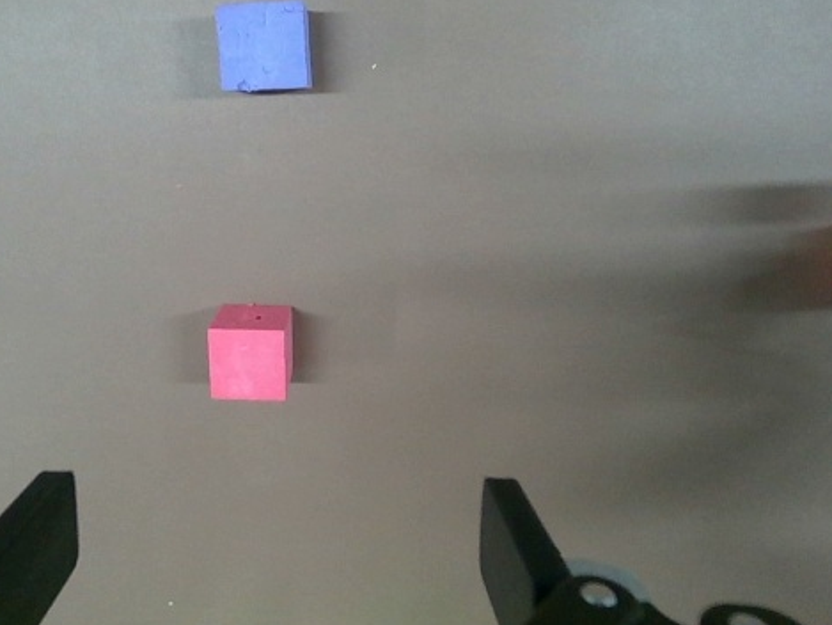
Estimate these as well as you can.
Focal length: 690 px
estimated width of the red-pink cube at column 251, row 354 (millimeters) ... 66
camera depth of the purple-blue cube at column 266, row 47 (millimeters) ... 475
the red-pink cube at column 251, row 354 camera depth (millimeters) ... 531
